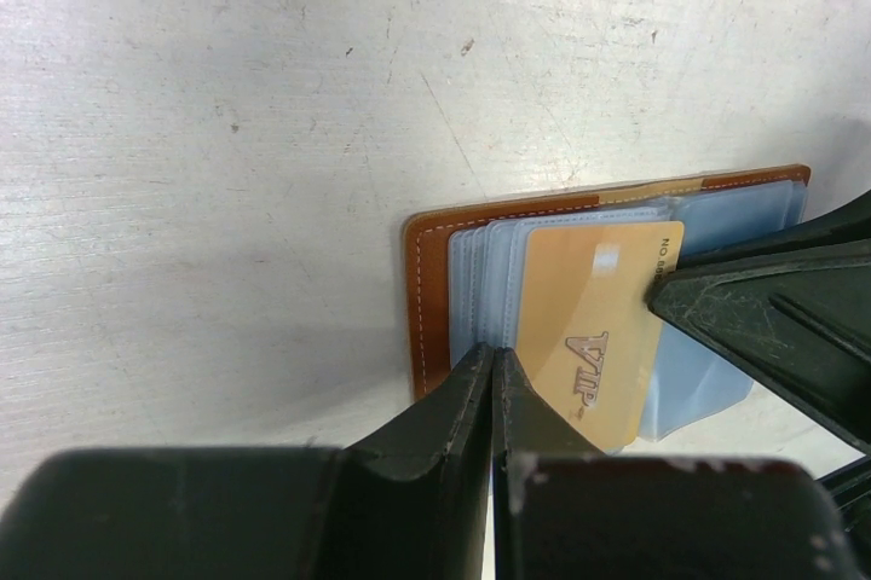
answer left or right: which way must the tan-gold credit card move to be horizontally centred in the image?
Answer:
Left.
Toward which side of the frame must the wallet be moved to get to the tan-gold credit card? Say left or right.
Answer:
Right.
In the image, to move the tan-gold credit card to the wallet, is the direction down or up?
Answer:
Up.
